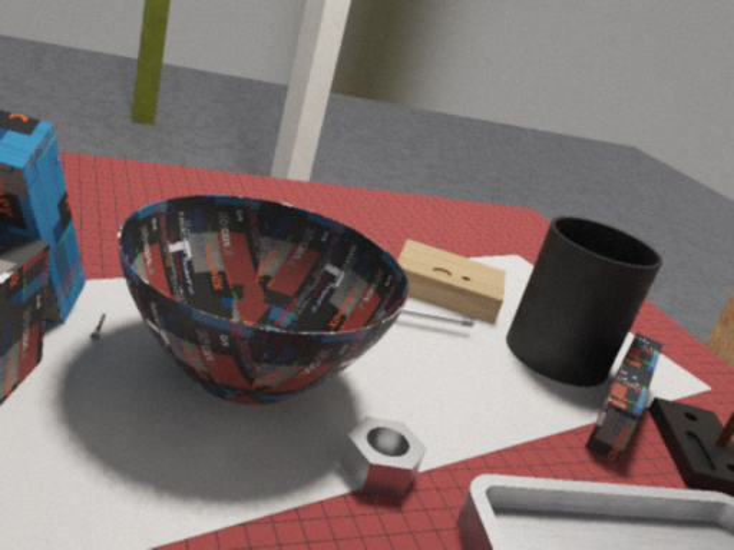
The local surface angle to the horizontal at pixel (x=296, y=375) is 61°.
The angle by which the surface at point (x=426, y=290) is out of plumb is 0°.
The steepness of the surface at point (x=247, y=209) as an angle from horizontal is 78°.
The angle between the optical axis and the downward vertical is 65°.
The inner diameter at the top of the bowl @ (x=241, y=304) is 0.167 m.
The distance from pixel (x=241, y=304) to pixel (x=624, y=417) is 0.259 m.
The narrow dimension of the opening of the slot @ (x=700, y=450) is 0.009 m.
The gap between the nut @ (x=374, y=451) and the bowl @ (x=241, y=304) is 0.029 m.
